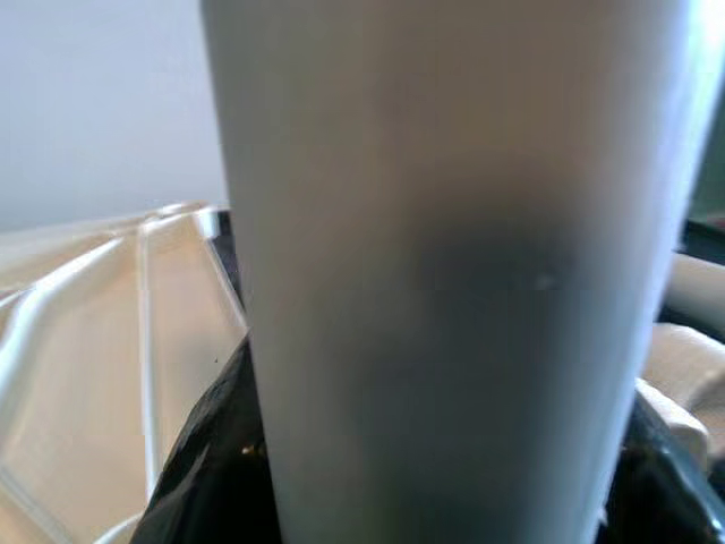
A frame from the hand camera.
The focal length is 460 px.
Question: If I'm looking through this camera, how far away is the spot at [270, 448]? No need to be exact. Tell me briefly.
Answer: I'd say 6 cm.

Question: the spot at [557, 37] vs the spot at [211, 424], which is further away
Tell me briefly.
Answer: I'd go with the spot at [211, 424].

Question: How far do you reckon the spot at [270, 448] is from the spot at [211, 424]? No need to be exact. Tell me briefly.
Answer: Close to 1 cm.

